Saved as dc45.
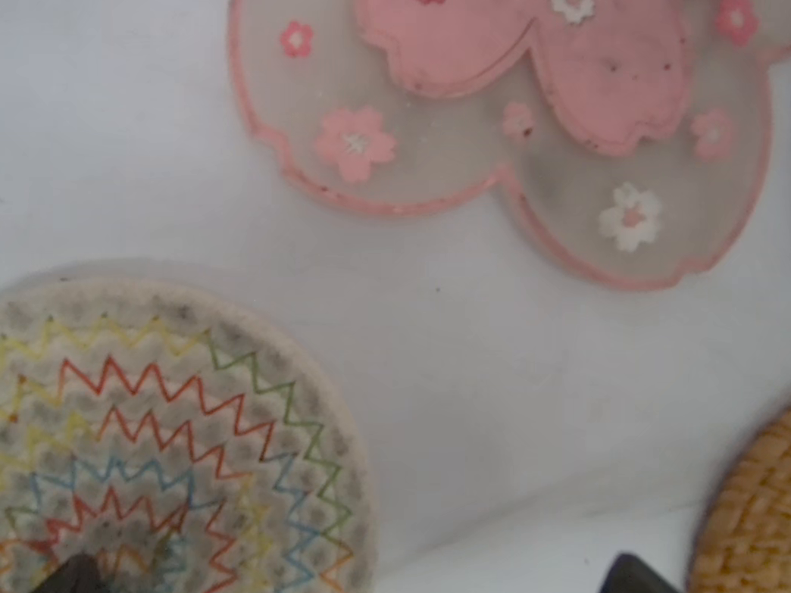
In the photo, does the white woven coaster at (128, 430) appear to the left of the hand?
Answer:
Yes.
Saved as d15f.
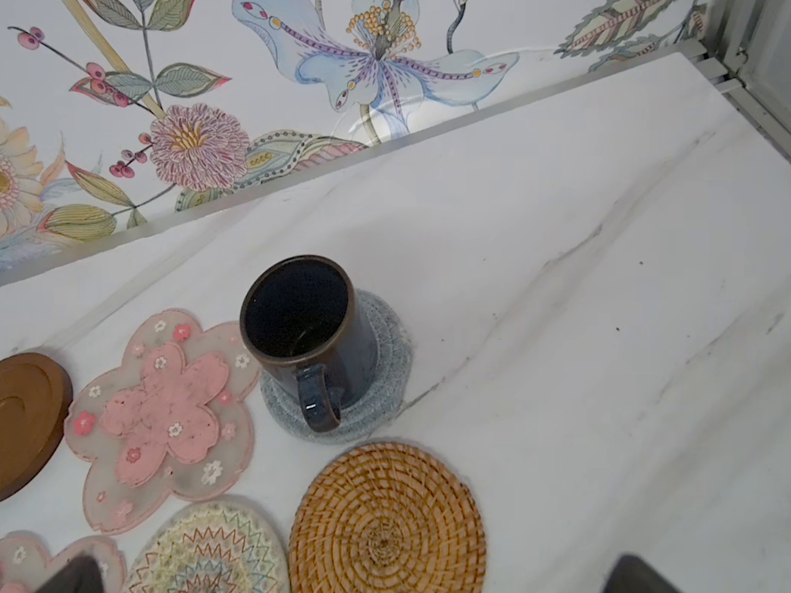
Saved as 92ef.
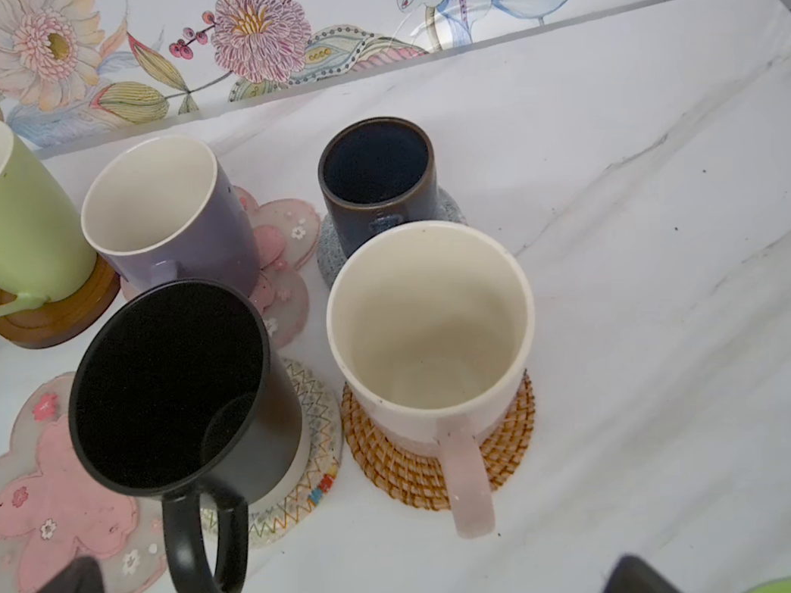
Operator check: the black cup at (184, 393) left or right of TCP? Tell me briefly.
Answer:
Going by the photo, left.
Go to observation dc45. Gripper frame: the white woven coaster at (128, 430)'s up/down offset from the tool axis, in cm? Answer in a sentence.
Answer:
Moving 2.1 cm up aligns it.
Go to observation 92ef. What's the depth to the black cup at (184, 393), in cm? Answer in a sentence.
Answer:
It's about 27.8 cm away.
